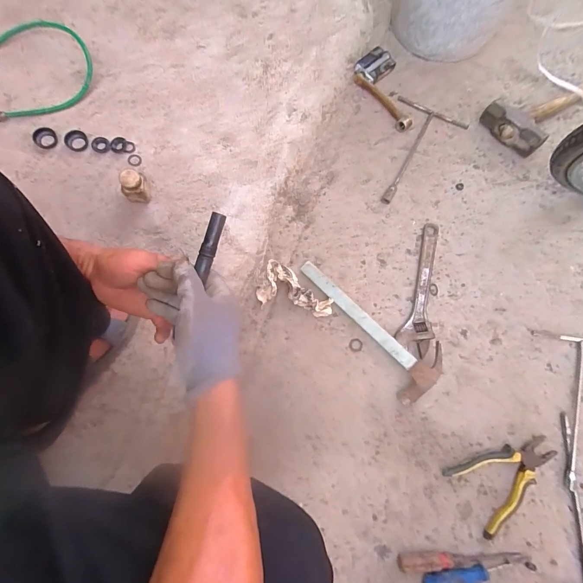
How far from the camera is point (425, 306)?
684mm

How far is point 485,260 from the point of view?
2.340 feet

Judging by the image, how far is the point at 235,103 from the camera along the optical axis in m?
0.753

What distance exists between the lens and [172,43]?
75.2cm

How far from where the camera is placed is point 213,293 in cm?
36.5

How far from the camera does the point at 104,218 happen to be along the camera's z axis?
0.652 m

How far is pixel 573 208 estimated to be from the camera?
29.19 inches

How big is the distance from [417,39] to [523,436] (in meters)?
0.937

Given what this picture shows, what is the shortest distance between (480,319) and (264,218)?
1.592 ft

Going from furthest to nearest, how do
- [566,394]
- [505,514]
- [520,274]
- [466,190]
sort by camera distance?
1. [466,190]
2. [520,274]
3. [566,394]
4. [505,514]

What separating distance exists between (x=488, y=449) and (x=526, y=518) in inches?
4.61

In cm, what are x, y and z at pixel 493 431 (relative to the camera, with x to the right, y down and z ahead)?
(36.3, 25.2, 61.3)

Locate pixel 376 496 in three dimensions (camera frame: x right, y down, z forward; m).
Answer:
(0.146, 0.354, 0.587)

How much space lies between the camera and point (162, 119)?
70.8 centimetres

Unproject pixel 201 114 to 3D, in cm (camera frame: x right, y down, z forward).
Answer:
(-19.3, -37.9, 73.1)

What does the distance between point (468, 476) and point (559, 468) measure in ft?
0.516

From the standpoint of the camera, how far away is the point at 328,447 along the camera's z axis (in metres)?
0.615

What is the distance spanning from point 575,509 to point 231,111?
995 mm

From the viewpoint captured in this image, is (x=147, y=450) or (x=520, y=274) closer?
(x=147, y=450)

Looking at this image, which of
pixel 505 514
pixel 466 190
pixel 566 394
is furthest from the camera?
pixel 466 190

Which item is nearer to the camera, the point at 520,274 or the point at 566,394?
the point at 566,394

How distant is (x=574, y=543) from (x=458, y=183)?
27.70 inches
